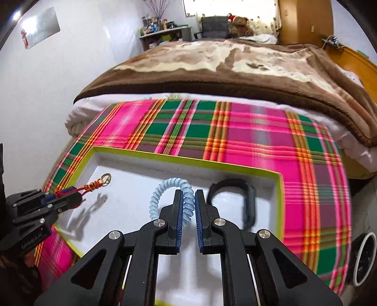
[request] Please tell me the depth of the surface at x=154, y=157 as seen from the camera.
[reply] 17.7 cm
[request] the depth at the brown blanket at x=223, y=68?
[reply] 52.7 cm
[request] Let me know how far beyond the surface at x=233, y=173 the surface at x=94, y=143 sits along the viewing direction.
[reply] 11.4 cm
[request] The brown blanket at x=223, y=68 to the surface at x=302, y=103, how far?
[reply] 37.4 cm
